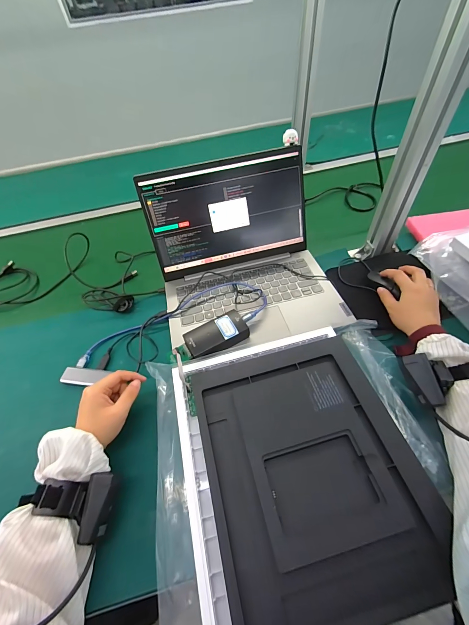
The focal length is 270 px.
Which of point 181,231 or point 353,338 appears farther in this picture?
point 181,231

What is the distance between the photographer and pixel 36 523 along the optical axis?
30.2 centimetres

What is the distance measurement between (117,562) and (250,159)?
2.099ft

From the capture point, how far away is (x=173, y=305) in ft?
1.78

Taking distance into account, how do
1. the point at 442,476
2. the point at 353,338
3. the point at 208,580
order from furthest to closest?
the point at 353,338 > the point at 442,476 > the point at 208,580

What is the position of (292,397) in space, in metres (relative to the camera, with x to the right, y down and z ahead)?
(0.082, 0.120, 0.387)

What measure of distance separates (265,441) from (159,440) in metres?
0.15

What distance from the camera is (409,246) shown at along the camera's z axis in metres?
0.60

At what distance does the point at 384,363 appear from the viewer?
420 millimetres

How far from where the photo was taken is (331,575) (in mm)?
277

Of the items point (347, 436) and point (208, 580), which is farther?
point (347, 436)

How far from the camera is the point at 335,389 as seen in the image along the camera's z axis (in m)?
0.39

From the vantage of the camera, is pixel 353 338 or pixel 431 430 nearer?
pixel 431 430

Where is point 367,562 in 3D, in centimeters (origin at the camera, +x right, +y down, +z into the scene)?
(13.6, 25.6, 28.0)

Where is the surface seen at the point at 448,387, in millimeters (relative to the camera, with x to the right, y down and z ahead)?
(272, 96, 347)

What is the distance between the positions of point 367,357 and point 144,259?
52.7 cm

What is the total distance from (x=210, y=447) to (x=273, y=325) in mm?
229

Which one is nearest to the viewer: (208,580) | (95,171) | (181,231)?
(208,580)

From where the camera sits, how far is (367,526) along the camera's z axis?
0.29m

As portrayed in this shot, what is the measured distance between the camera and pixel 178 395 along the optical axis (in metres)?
0.41

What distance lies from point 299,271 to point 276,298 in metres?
0.09

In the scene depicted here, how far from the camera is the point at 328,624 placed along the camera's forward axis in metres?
0.26

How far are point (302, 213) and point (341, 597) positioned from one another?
0.59 m
